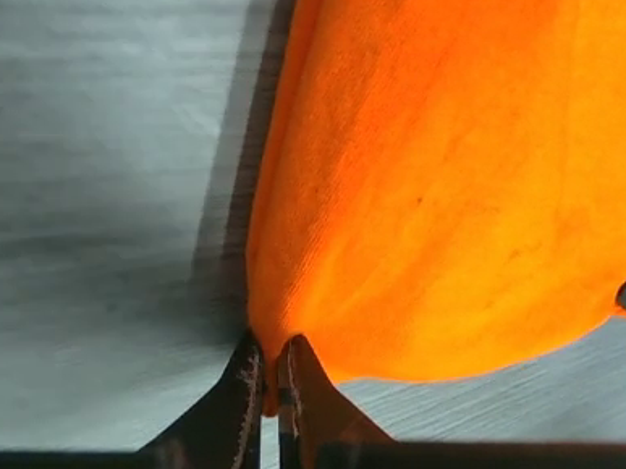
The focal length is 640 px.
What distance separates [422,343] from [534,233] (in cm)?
4.6

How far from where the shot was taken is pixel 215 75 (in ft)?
0.366

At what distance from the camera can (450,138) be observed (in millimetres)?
148

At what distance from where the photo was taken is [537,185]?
6.90 inches

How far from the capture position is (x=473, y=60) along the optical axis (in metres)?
0.139

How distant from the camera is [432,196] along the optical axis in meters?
0.153

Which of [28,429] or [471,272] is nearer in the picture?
[28,429]

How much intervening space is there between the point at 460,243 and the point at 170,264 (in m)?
0.079

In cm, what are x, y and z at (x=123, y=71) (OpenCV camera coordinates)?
(-3.0, -2.6, 10.1)

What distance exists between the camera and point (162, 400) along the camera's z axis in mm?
142

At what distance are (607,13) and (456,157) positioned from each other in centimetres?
5.3

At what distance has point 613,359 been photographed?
31.7 cm

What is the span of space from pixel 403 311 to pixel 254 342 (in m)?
0.049

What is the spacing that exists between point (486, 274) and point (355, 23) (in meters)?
0.090

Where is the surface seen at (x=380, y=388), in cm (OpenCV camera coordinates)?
(2.1, 4.8, 19.6)

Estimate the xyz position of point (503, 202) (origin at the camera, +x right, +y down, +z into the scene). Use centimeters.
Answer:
(5.0, -0.8, 17.0)

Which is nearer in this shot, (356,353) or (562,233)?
(356,353)

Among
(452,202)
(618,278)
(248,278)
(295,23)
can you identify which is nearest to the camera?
(295,23)

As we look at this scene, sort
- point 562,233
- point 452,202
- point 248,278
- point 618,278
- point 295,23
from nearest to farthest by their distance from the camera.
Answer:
point 295,23 → point 248,278 → point 452,202 → point 562,233 → point 618,278

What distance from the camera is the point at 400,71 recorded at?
0.129m

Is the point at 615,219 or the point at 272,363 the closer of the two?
the point at 272,363

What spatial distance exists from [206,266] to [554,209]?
0.110 meters

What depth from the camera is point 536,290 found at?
0.207 m
